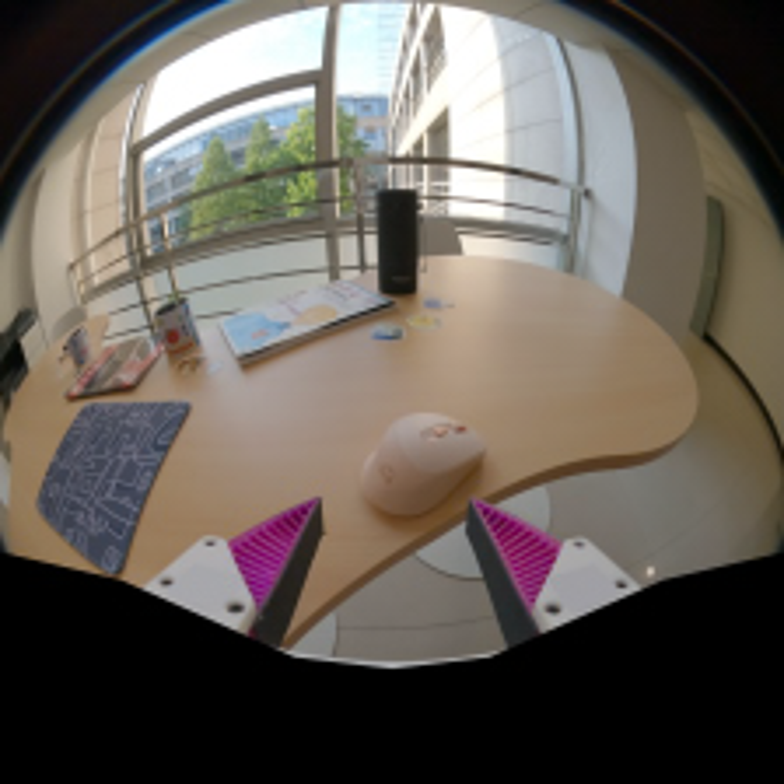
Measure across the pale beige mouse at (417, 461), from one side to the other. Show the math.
Physical span ~ 6.8 cm
Opposite edges: (387, 431), (449, 493)
Span in the image = sqrt((449 - 387)**2 + (493 - 431)**2) = 88 px
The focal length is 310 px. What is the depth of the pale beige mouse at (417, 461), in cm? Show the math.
Depth = focal length * physical span / span in the image = 310 * 6.8 / 88 = 24.0 cm
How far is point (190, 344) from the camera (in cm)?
44.6
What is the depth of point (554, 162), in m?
1.51
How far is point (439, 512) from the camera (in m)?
0.23
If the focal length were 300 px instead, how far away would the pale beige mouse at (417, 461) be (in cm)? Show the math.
Depth = focal length * physical span / span in the image = 300 * 6.8 / 88 = 23.2 cm
